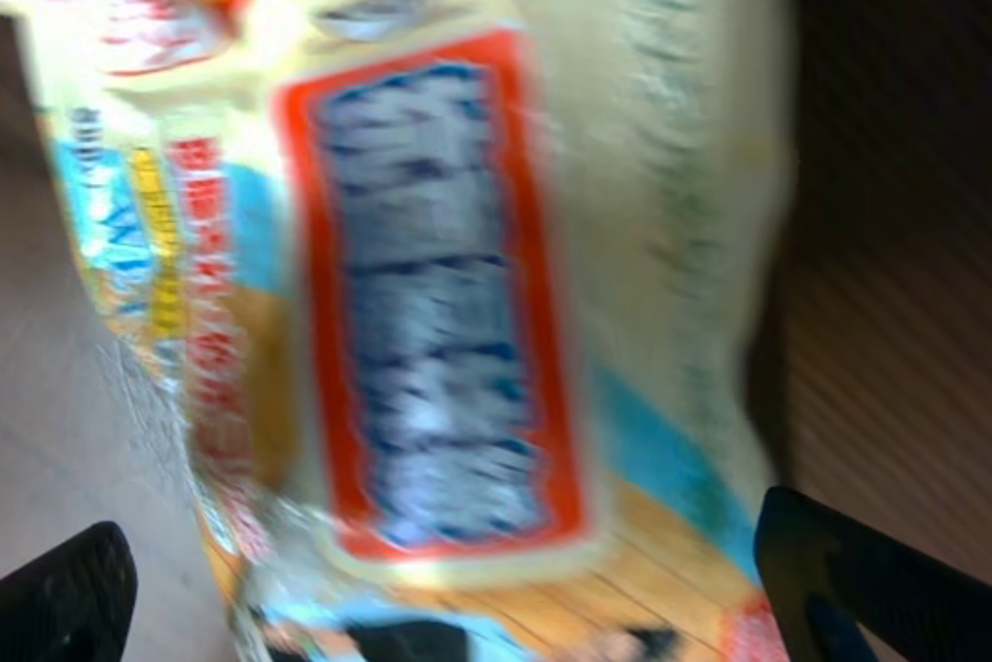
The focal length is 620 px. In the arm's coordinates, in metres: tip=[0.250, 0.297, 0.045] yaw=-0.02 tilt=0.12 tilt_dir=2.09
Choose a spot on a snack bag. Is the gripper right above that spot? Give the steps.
Snack bag: pixel (422, 196)
Where the gripper would land: (425, 530)
Offset right in the image ≈ -0.001 m
Offset up in the image ≈ 0.053 m
Image right, in the arm's axes = (cos(yaw), sin(yaw)) = (cos(-0.02), sin(-0.02)) = (1.000, -0.020)
Image up, in the arm's axes = (-sin(yaw), cos(yaw)) = (0.020, 1.000)
Move = offset right · image right + offset up · image up = -0.001 · (1.000, -0.020) + 0.053 · (0.020, 1.000) = (0.000, 0.053) m
Goal = tip + move = (0.250, 0.297) + (0.000, 0.053) = (0.250, 0.350) m
Length of the move = √(0.000² + 0.053²) = 0.053 m
Lined up (within 0.02 m)? 0.053 ≥ 0.02, so no
